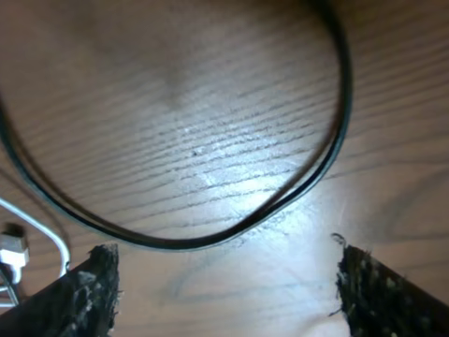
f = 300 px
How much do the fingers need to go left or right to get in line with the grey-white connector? left by 12.9 cm
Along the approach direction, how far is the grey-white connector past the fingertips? 7.4 cm
